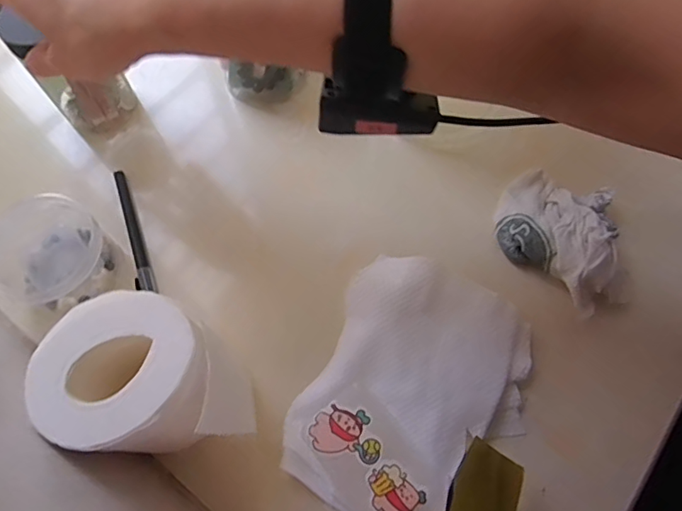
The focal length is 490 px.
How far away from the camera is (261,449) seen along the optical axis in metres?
0.337

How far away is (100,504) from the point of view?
23.0cm

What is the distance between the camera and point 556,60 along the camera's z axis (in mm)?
204

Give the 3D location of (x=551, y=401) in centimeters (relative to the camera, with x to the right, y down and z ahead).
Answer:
(14.8, 10.2, 34.3)

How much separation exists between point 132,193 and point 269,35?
0.760 feet

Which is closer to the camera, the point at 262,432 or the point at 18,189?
the point at 262,432

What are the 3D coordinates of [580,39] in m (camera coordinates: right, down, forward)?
(0.094, -0.085, 0.193)

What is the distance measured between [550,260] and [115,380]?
301 millimetres

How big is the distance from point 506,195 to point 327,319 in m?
0.179

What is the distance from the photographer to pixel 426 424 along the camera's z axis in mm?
322

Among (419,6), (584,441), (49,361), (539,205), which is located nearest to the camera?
(419,6)

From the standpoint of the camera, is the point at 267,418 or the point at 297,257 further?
the point at 297,257

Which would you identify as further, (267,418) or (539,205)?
(539,205)

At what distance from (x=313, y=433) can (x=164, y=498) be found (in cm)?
9.6

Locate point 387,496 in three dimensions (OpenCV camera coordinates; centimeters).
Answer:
(2.8, 14.4, 29.3)

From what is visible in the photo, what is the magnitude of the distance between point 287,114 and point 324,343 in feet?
0.669

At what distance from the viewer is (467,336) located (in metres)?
0.335

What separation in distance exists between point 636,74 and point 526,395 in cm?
22.8

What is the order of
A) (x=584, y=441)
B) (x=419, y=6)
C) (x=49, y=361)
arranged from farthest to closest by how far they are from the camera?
(x=584, y=441) → (x=49, y=361) → (x=419, y=6)

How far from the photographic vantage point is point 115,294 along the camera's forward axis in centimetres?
27.0

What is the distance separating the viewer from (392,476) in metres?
0.295

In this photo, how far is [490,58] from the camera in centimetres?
21.5

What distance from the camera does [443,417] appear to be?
12.70 inches
